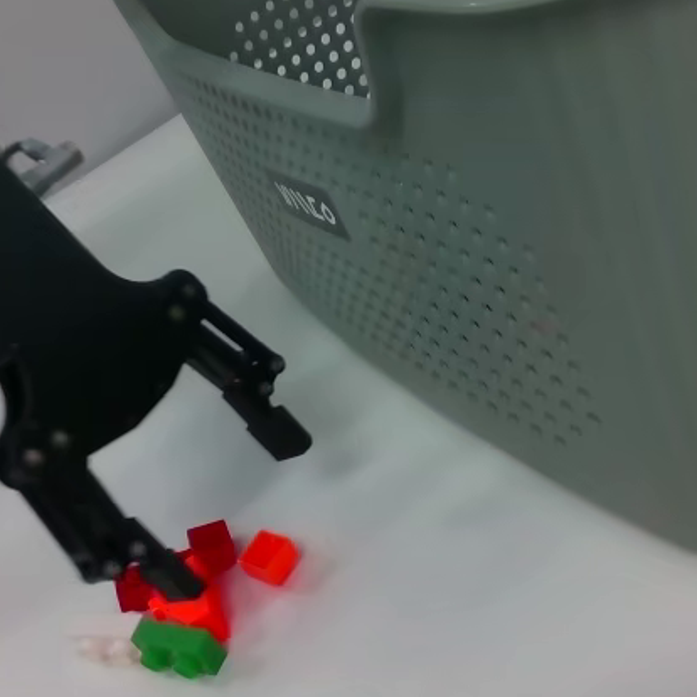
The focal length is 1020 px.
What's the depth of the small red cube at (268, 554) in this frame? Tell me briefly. It's 37.3 centimeters away.
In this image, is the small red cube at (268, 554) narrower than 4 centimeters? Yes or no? yes
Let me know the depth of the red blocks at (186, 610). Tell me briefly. Looks like 36.9 centimeters.
